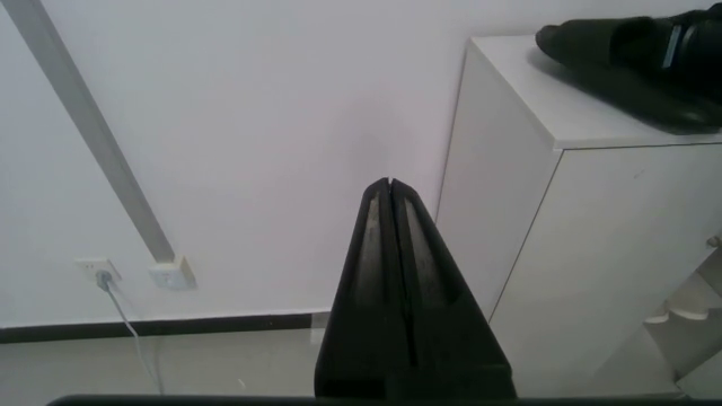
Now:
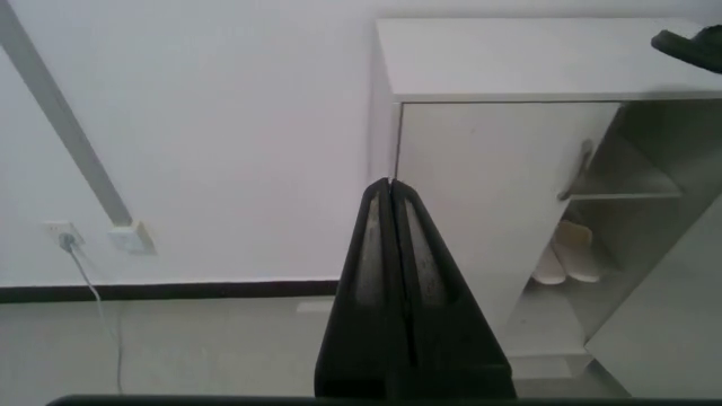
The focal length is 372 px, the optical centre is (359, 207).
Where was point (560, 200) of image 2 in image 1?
[709, 245]
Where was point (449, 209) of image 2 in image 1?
[582, 261]
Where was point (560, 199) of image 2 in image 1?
[710, 244]
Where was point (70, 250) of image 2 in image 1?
[107, 288]
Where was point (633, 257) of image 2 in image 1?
out of view
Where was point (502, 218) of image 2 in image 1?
[636, 267]
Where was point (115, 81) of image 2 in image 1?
[168, 113]
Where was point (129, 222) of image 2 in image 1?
[171, 258]
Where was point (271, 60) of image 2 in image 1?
[344, 84]
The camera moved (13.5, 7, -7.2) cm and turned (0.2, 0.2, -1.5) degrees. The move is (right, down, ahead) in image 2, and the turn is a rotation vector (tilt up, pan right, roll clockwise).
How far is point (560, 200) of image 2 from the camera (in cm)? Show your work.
Same point in image 1: (709, 245)
Lens distortion: small
Corrected for the turn = (709, 245) rotated by (-0.2, -0.2, 1.5) degrees = (706, 255)
Parallax in x = 706 − 560 = 146 px
Pixels from centre = 706 − 359 = 347 px
Depth = (focal length × move right − pixels from centre × move ahead) / parallax = (372 × 13.5 − 347 × (-7.2)) / 146 = (5022 − (-2498.4)) / 146 = 7520.4 / 146 = 51.5 cm
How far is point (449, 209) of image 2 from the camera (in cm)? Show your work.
Same point in image 1: (582, 261)
Lens distortion: small
Corrected for the turn = (582, 261) rotated by (-0.2, -0.2, 1.5) degrees = (579, 268)
Parallax in x = 579 − 449 = 130 px
Pixels from centre = 579 − 359 = 220 px
Depth = (focal length × move right − pixels from centre × move ahead) / parallax = (372 × 13.5 − 220 × (-7.2)) / 130 = (5022 − (-1584)) / 130 = 6606 / 130 = 50.8 cm
